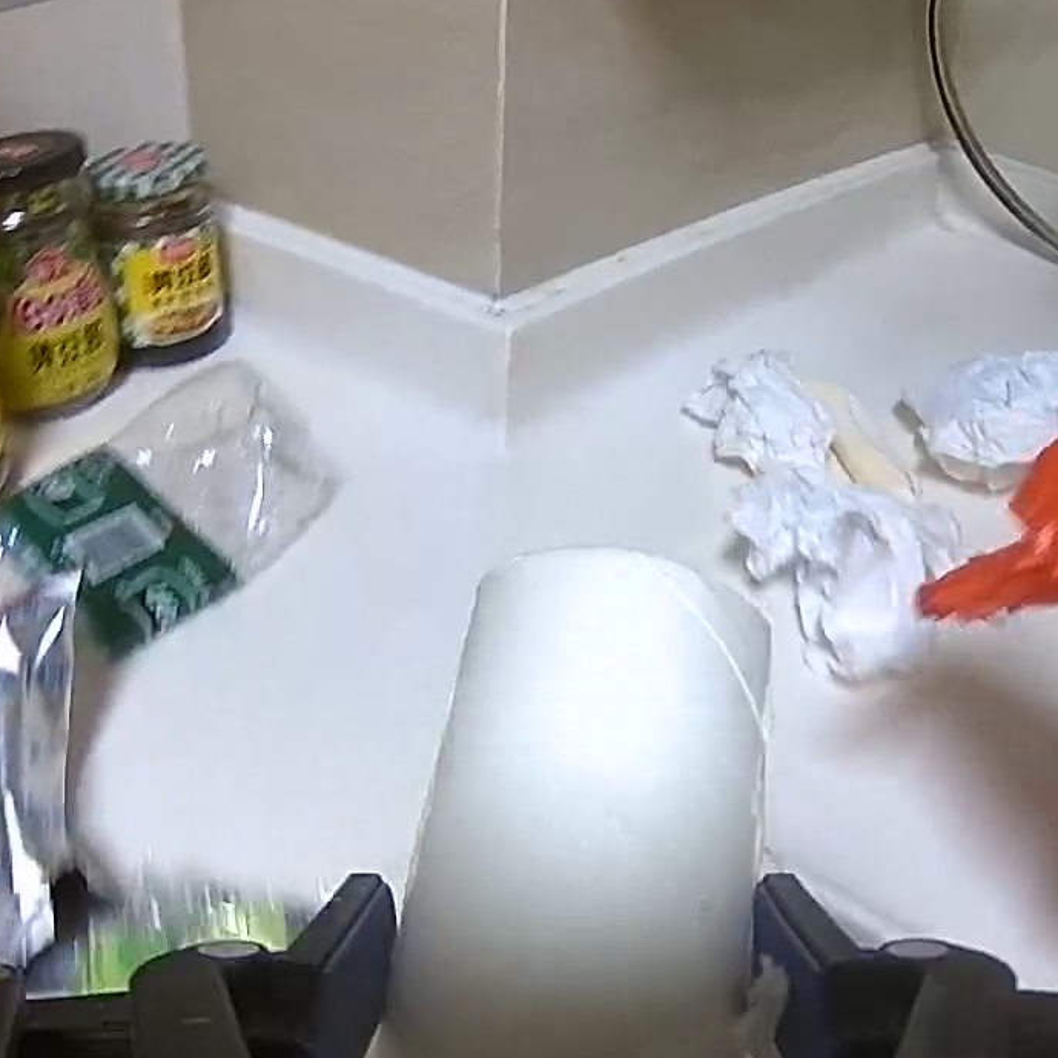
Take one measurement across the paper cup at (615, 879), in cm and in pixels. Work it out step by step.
Real size ≈ 4.5 cm
Endpoints: (411, 877), (756, 881)
Apparent size = √((756 - 411)² + (881 - 877)²) = 345 px
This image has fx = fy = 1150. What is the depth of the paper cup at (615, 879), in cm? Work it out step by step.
Depth = focal length × real size / apparent size = 1150 × 4.5 / 345 = 15.0 cm
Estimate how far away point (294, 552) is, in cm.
41.6
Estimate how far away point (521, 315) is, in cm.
46.0
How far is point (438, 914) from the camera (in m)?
0.14
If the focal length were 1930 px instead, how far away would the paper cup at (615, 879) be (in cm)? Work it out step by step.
Depth = focal length × real size / apparent size = 1930 × 4.5 / 345 = 25.2 cm
